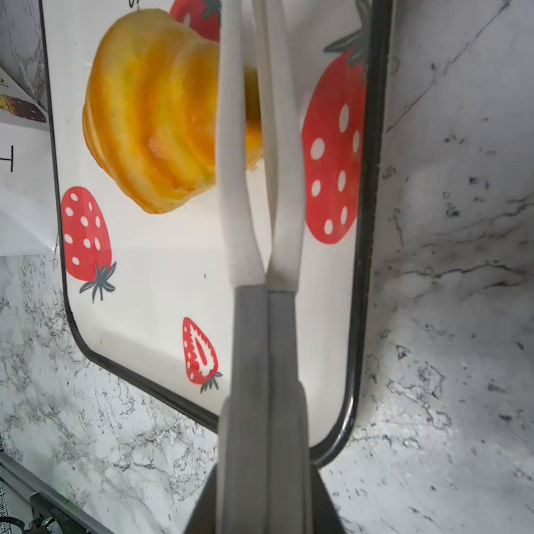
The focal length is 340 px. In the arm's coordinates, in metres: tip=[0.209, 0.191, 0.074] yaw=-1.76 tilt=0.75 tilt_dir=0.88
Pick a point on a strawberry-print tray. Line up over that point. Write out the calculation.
Strawberry-print tray: pixel (147, 280)
Spot straight below the gripper: (378, 406)
Error right in the image ≈ -0.162 m
Error up in the image ≈ 0.040 m
Image right, in the arm's axes = (cos(yaw), sin(yaw)) = (cos(-1.76), sin(-1.76)) = (-0.188, -0.982)
Image up, in the arm's axes = (-sin(yaw), cos(yaw)) = (0.982, -0.188)
Move = error right · image right + error up · image up = -0.162 · (-0.188, -0.982) + 0.040 · (0.982, -0.188) = (0.070, 0.152) m
Target = tip + move = (0.209, 0.191) + (0.070, 0.152) = (0.279, 0.343) m
Length of the move = √(0.070² + 0.152²) = 0.167 m
Lined up before moving (within 0.02 m)? 0.167 ≥ 0.02, so no
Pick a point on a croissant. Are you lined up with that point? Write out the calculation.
Croissant: pixel (150, 95)
Spot straight below the gripper: (378, 406)
Error right in the image ≈ -0.070 m
Error up in the image ≈ 0.115 m
Image right, in the arm's axes = (cos(yaw), sin(yaw)) = (cos(-1.76), sin(-1.76)) = (-0.188, -0.982)
Image up, in the arm's axes = (-sin(yaw), cos(yaw)) = (0.982, -0.188)
Move = error right · image right + error up · image up = -0.070 · (-0.188, -0.982) + 0.115 · (0.982, -0.188) = (0.126, 0.047) m
Target = tip + move = (0.209, 0.191) + (0.126, 0.047) = (0.335, 0.238) m
Length of the move = √(0.126² + 0.047²) = 0.134 m
Lined up (within 0.02 m)? 0.134 ≥ 0.02, so no
